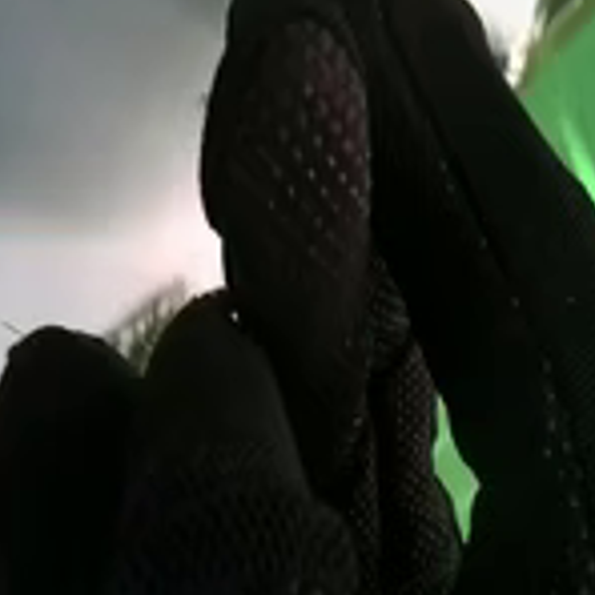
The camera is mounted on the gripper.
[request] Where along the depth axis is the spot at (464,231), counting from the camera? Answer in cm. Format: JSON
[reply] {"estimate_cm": 6.5}
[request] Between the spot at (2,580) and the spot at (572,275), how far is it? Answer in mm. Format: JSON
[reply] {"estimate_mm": 80}
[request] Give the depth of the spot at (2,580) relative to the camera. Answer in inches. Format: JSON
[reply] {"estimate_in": 2.4}
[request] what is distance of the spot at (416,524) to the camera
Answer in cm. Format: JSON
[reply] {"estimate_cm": 9.4}
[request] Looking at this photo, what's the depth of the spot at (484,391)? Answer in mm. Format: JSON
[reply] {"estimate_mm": 65}
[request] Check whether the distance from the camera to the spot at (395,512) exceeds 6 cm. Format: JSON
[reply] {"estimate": true}
